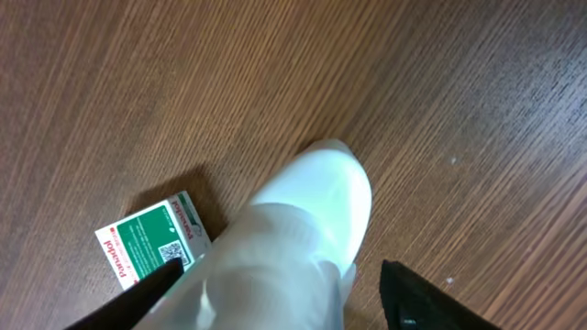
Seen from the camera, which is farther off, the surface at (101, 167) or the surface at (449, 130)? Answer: The surface at (101, 167) is the more distant one.
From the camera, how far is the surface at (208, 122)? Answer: The depth is 6.8 inches.
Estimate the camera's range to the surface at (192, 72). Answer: Estimated at 6.7 inches.
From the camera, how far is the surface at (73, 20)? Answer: Roughly 6.9 inches.
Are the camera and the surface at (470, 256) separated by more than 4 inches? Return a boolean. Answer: true
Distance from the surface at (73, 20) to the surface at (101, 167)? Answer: Estimated: 3.5 inches.
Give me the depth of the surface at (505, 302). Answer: Maybe 6.4 inches.
